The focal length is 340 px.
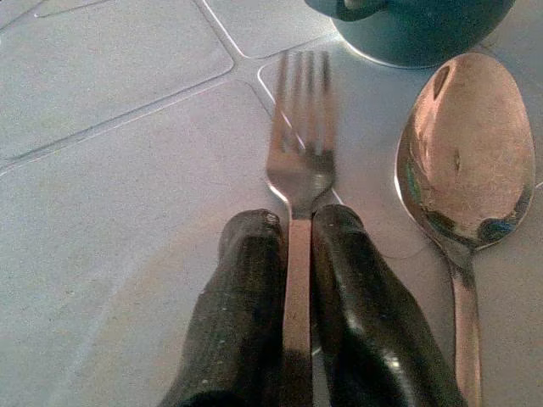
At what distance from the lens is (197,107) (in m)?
0.132

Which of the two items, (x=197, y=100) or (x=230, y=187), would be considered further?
(x=197, y=100)

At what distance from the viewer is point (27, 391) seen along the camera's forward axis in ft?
0.268

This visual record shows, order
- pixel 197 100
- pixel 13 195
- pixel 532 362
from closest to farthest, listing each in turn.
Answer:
pixel 532 362
pixel 13 195
pixel 197 100

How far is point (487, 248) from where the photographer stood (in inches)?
4.01

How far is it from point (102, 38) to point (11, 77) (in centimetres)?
4.2

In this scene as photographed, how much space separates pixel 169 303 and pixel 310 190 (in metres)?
0.055

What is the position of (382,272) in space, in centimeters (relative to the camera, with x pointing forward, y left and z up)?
(6.7, -2.2, -1.4)

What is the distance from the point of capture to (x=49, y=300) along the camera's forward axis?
9.4 centimetres

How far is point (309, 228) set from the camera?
102 mm

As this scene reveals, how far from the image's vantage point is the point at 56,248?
102mm

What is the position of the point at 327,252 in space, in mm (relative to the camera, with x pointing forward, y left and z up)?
(74, -12, -12)

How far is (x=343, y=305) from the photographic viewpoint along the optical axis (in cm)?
6.2

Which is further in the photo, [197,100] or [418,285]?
[197,100]

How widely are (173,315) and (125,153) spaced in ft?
0.203

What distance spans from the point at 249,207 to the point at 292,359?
4.9cm

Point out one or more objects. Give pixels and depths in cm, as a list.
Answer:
- blue mug [416, 29]: 12.5 cm
- spoon [462, 162]: 10.6 cm

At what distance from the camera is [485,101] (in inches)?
4.31
